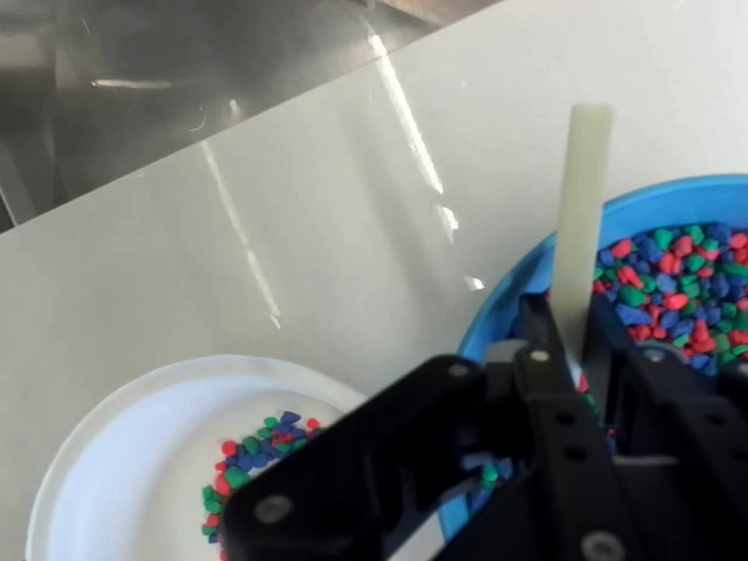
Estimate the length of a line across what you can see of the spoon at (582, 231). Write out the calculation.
True size ≈ 1.1 cm
Endpoints: (557, 228), (599, 233)
Apparent size = sqrt((599 - 557)^2 + (233 - 228)^2) = 42 px
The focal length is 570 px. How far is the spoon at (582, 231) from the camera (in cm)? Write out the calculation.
Depth = focal length * true size / apparent size = 570 * 1.1 / 42 = 14.9 cm
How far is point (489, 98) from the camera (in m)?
0.23
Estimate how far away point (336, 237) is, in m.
0.24
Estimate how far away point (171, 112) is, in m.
0.42
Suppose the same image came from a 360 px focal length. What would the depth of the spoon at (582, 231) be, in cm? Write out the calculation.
Depth = focal length * true size / apparent size = 360 * 1.1 / 42 = 9.4 cm
